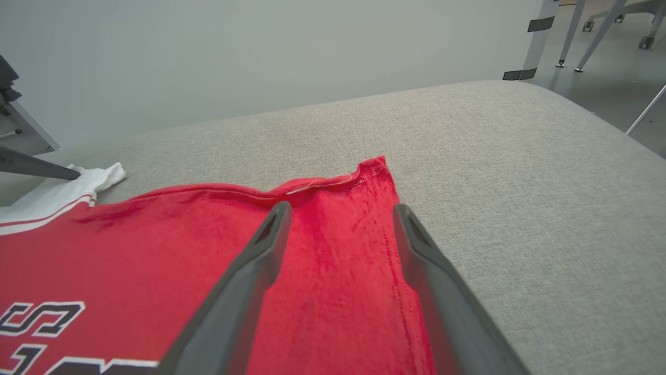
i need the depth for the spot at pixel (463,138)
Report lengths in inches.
9.9 in
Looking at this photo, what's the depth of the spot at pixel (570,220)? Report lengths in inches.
6.7 in
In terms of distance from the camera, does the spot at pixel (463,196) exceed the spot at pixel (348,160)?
no
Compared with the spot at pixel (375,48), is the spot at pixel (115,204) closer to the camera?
yes
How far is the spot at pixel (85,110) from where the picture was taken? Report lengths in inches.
23.9 in
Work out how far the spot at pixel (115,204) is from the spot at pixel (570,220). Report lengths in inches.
14.4 in
